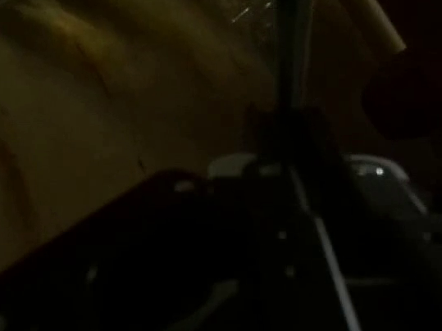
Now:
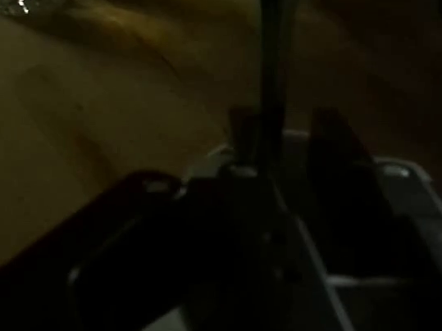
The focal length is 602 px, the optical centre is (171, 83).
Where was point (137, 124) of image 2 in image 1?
[57, 141]
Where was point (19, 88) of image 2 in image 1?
out of view
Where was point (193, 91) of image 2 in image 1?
[119, 116]
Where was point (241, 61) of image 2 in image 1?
[173, 93]
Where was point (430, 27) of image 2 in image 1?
[358, 93]
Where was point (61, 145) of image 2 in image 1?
out of view
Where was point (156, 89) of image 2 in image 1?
[84, 107]
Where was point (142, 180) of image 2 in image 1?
on the gripper
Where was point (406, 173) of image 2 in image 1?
on the gripper
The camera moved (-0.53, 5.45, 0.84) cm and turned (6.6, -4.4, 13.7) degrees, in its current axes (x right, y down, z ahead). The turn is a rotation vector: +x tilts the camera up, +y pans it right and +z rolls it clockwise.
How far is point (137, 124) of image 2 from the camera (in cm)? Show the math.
In image 1: (57, 141)
Lens distortion: small
Without the rotation = (57, 141) rotated by (-6.6, 4.4, -13.7) degrees = (127, 231)
Shift in y = 231 - 124 = 107 px
Pixels from centre = 231 - 83 = 148 px
Depth = (focal length · move down - pixels from centre · move ahead) / shift = (602 · 5.45 - 148 · 0.84) / 107 = (3280.9 - 124.32) / 107 = 3156.58 / 107 = 29.5 cm
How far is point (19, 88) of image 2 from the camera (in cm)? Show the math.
In image 1: out of view, so can't triangulate
Estimated depth ≈ 29.9 cm
